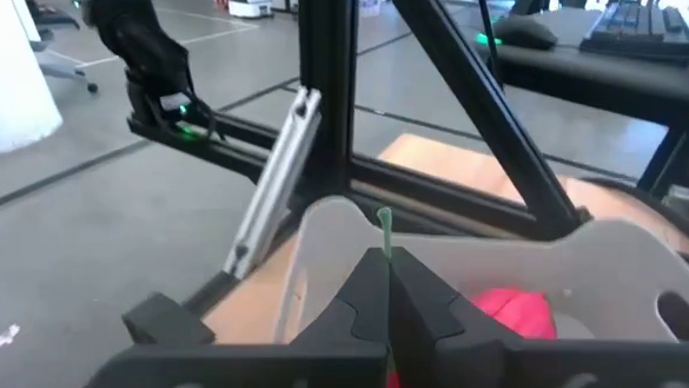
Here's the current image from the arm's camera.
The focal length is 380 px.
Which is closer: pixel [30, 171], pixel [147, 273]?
Closer: pixel [147, 273]

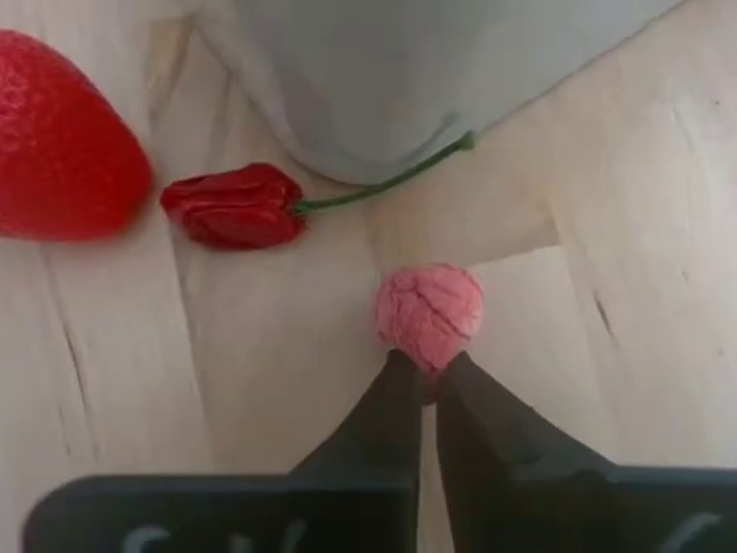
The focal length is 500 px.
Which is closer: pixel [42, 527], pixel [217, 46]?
Closer: pixel [42, 527]

